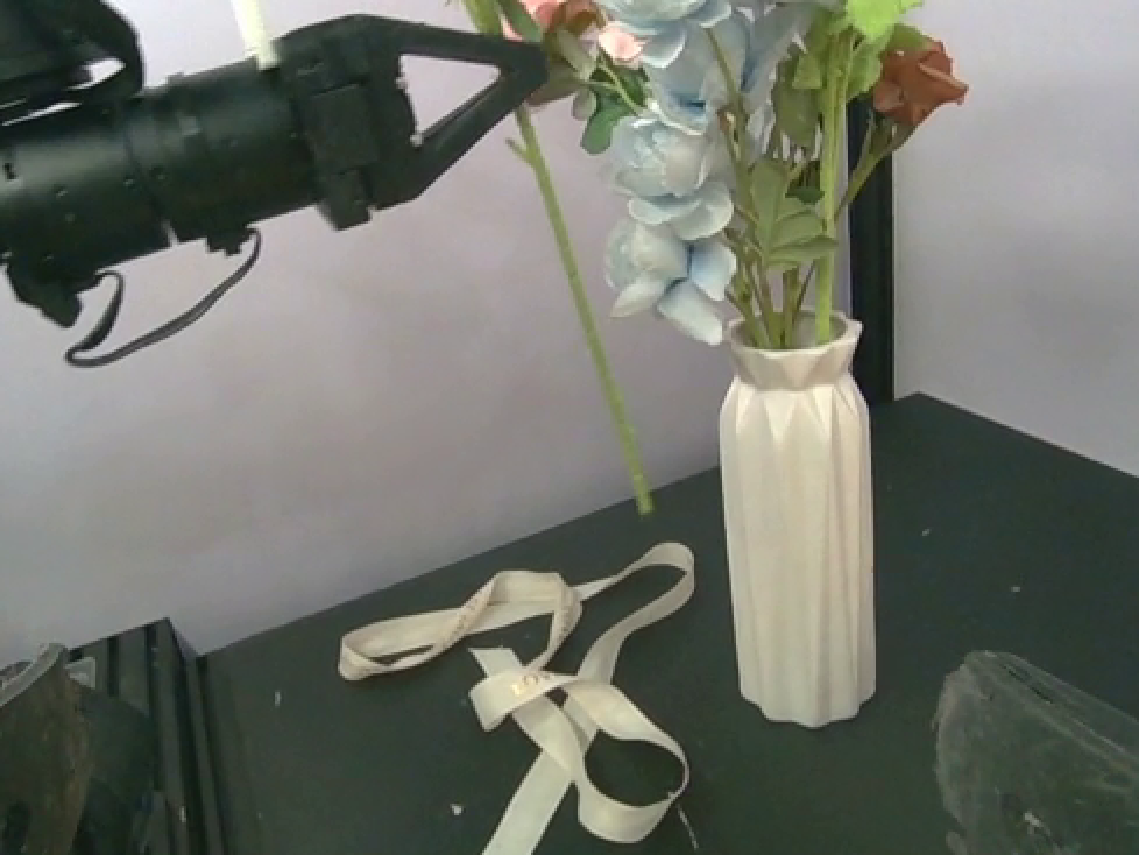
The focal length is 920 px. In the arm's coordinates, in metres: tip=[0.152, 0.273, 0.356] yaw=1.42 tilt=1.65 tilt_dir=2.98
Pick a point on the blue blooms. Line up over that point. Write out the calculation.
Blue blooms: at (681, 178)
Spot straight below the gripper: below the image
Gap right in the image ≈ 0.079 m
Gap up in the image ≈ 0.332 m
Image right, in the arm's axes = (cos(yaw), sin(yaw)) = (cos(1.42), sin(1.42)) = (0.150, 0.989)
Image up, in the arm's axes = (-sin(yaw), cos(yaw)) = (-0.989, 0.150)
Move = gap right × image right + gap up × image up = 0.079 × (0.150, 0.989) + 0.332 × (-0.989, 0.150) = (-0.316, 0.128) m
Goal = tip + move = (0.152, 0.273) + (-0.316, 0.128) = (-0.164, 0.401) m
Distance to move = √((-0.316)² + 0.128²) = 0.341 m
Lined up before moving (within 0.02 m)? 0.341 ≥ 0.02, so no
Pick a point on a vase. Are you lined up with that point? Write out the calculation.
Vase: at (797, 527)
Spot straight below the gripper: below the image
Gap right in the image ≈ 0.128 m
Gap up in the image ≈ 0.352 m
Image right, in the arm's axes = (cos(yaw), sin(yaw)) = (cos(1.42), sin(1.42)) = (0.150, 0.989)
Image up, in the arm's axes = (-sin(yaw), cos(yaw)) = (-0.989, 0.150)
Move = gap right × image right + gap up × image up = 0.128 × (0.150, 0.989) + 0.352 × (-0.989, 0.150) = (-0.329, 0.179) m
Goal = tip + move = (0.152, 0.273) + (-0.329, 0.179) = (-0.177, 0.452) m
Distance to move = √((-0.329)² + 0.179²) = 0.375 m
Lined up (within 0.02 m)? 0.375 ≥ 0.02, so no
